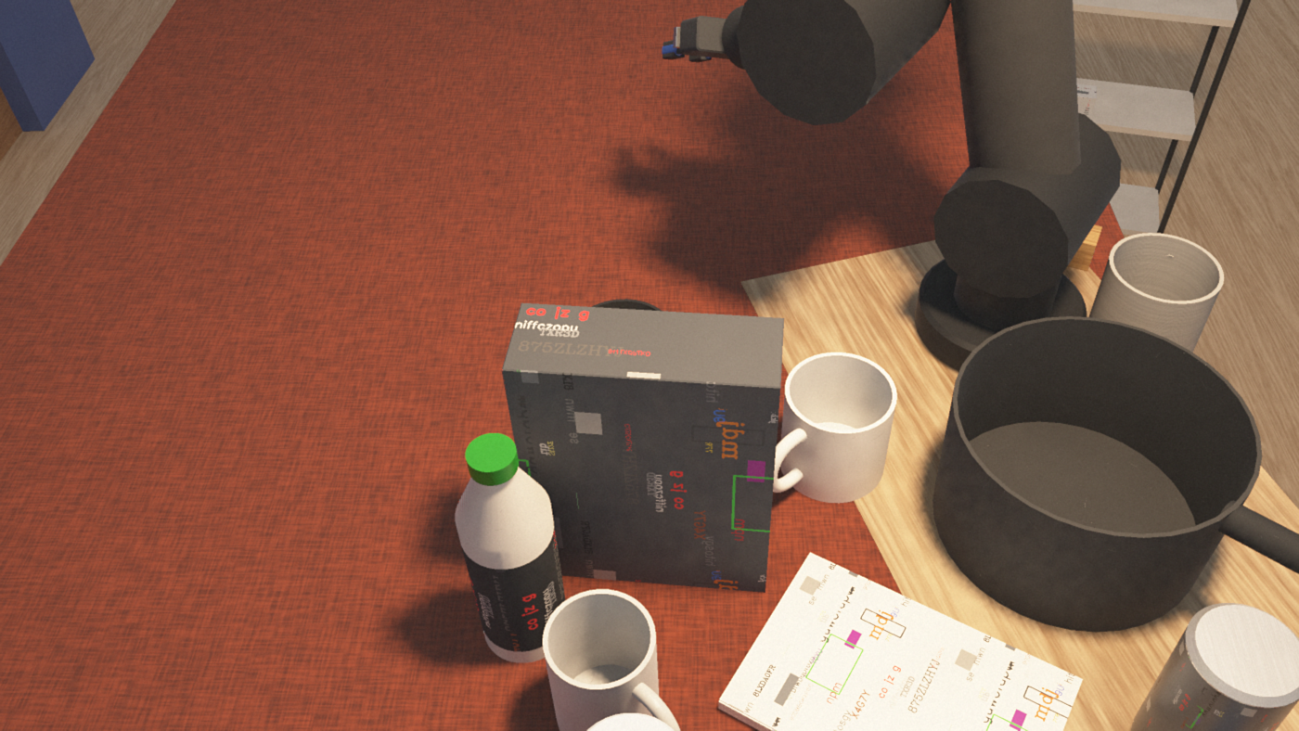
The real-world distance between the mug located at (835,405) and the bottle located at (508,549) is approximately 33.0 cm.
The range from the camera to the pot located at (1099,465) is 87.6 cm.
Seen from the camera, the bottle located at (508,549) lies at a depth of 68.3 cm.
Relative to the camera, the box located at (650,439) sits at a depth of 70.3 cm.
Looking through the camera, the mug located at (835,405) is about 90.1 cm away.
The real-world distance between the box located at (650,439) and the spot at (1097,593) is approximately 31.6 cm.
